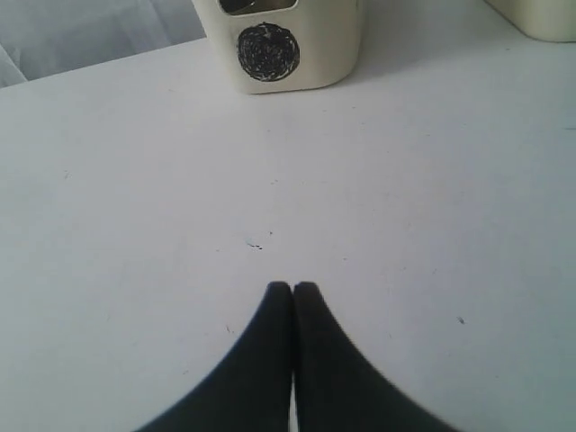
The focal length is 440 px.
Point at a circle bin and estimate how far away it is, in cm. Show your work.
Location: (283, 46)
Edge pixels: (213, 46), (358, 46)
Apparent size = 358 − 213 = 145 px
Actual size ≈ 15.4 cm
Distance = focal length × actual size / apparent size = 440 × 15.4 / 145 = 46.7 cm
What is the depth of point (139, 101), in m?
0.567
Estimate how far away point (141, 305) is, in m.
0.308
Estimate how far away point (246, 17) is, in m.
0.434
